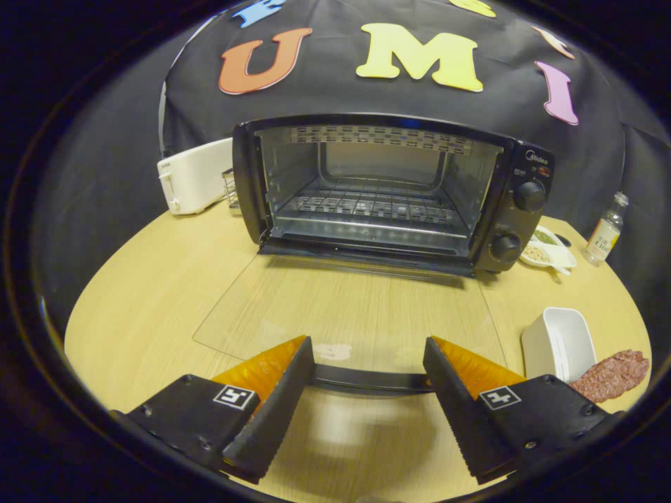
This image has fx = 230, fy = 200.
What's the camera's distance to the black toaster oven seen at <511, 175>?
155mm

Say which is nearer to the lens: the surface at <235, 135> or the white toaster seen at <193, 175>.
The surface at <235, 135>

The surface at <365, 296> — depth?
242mm

please estimate depth for the surface at <225, 227>
388mm

